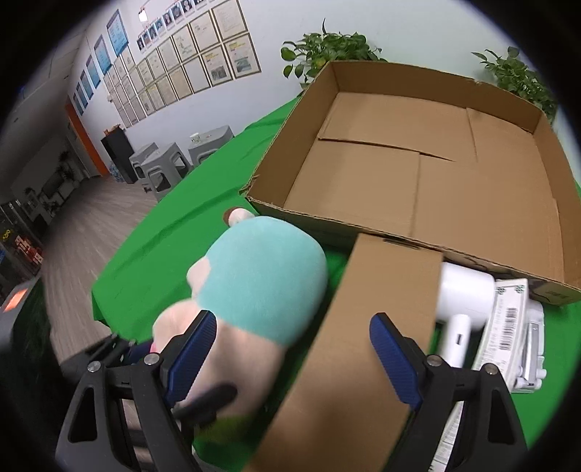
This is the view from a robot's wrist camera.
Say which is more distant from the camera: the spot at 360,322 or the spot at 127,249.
the spot at 127,249
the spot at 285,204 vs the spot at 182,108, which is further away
the spot at 182,108
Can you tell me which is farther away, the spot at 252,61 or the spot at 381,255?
the spot at 252,61
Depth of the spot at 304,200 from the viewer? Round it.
about 29 cm
